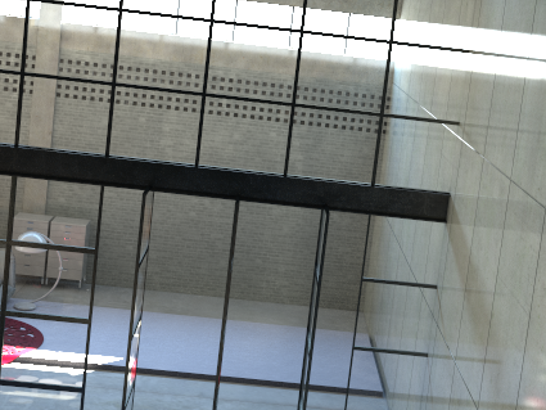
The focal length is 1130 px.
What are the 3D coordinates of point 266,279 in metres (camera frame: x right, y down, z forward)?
(-0.11, 1.44, 22.14)

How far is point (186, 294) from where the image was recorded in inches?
872

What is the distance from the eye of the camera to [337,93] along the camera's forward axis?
13558mm

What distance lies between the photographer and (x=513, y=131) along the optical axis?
1062cm

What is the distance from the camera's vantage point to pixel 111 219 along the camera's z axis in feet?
71.9

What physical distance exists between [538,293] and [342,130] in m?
5.00

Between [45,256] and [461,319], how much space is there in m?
5.15

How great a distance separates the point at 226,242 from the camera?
2200 centimetres

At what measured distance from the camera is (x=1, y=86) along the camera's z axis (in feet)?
44.5

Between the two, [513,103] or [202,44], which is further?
[202,44]

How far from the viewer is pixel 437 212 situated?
1383 cm

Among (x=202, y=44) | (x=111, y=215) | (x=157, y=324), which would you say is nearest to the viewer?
(x=202, y=44)

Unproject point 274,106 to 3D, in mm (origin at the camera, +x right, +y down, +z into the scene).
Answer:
(20, -1199, 13595)

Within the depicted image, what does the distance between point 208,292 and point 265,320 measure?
5.50 feet

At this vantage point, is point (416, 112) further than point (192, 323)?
No

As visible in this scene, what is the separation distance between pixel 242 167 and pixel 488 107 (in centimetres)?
330

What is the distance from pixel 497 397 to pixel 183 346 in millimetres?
9324

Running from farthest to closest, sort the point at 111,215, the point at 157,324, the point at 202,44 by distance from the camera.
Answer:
the point at 111,215 → the point at 157,324 → the point at 202,44

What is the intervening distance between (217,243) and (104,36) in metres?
9.04

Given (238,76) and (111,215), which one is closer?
(238,76)

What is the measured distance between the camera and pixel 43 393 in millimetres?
14288

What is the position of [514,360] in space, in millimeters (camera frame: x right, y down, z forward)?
(2085, 1338, 9696)

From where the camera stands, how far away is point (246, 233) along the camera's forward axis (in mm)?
21971
